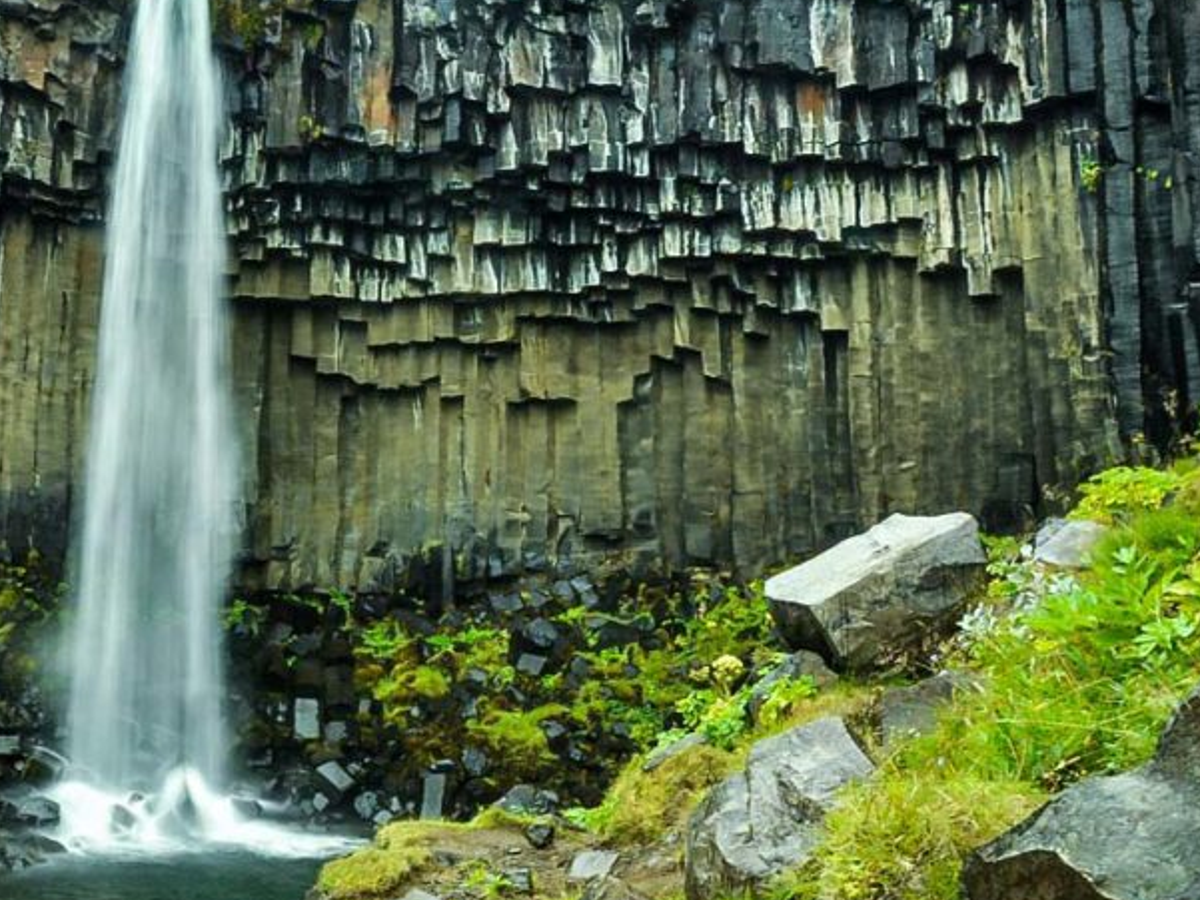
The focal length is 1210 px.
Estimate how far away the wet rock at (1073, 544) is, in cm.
596.1
